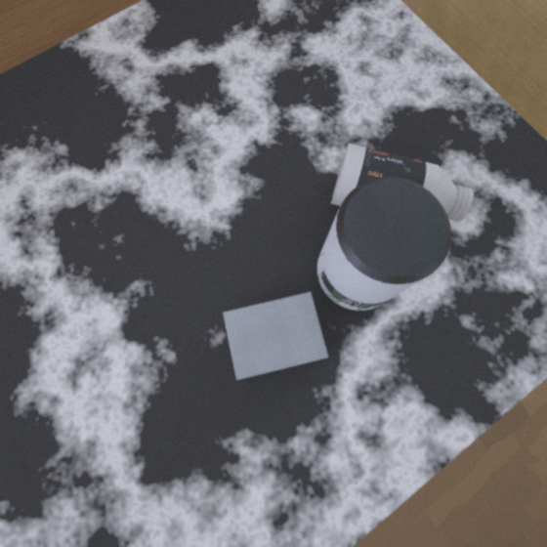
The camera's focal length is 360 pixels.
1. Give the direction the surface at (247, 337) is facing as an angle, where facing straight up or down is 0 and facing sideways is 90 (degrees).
0
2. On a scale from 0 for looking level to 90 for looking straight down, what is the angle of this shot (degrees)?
75
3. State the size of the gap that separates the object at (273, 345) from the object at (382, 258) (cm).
1.6
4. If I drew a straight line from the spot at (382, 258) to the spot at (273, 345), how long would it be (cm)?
11.2
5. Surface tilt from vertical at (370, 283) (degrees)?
0
